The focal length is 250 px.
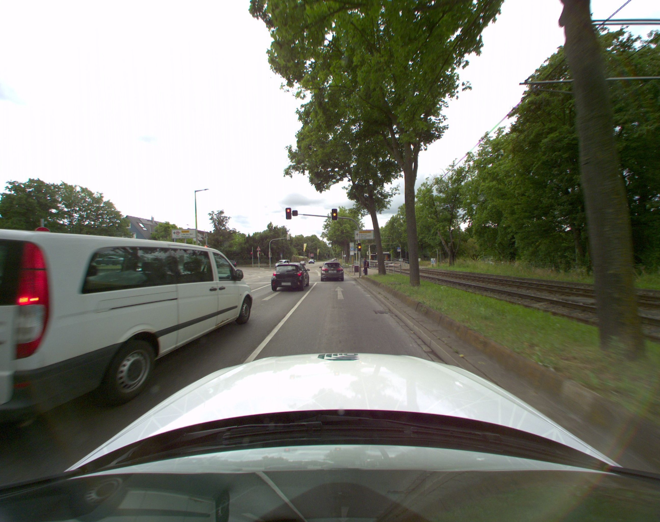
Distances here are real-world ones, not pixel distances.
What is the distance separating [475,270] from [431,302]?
760 inches

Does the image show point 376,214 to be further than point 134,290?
Yes

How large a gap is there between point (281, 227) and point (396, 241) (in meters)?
31.4

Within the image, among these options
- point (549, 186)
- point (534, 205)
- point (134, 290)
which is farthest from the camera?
point (534, 205)

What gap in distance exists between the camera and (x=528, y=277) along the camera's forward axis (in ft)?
52.0

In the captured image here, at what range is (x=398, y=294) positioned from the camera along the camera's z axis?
869cm

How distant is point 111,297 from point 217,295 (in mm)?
2208

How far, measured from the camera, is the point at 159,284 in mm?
3250

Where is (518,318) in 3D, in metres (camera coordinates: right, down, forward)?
(3.75, 1.18, 5.05)

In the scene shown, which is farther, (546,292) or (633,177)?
(633,177)

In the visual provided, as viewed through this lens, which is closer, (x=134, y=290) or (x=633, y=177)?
(x=134, y=290)

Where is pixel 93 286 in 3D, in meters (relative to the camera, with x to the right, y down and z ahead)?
(-2.32, 0.26, 2.37)

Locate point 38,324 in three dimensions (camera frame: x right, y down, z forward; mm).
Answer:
(-2464, 536, 2057)

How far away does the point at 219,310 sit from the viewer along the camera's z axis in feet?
15.7

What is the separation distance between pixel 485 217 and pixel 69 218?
55598 millimetres

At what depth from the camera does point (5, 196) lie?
30078mm

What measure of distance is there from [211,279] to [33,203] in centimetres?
4537

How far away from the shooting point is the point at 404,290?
9087 mm

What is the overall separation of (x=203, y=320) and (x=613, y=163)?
6.04 metres

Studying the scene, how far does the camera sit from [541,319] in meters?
4.96

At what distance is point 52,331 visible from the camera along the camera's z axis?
2047mm

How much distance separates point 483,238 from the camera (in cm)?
3064

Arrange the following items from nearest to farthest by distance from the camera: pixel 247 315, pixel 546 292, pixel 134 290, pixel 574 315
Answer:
pixel 134 290
pixel 247 315
pixel 574 315
pixel 546 292
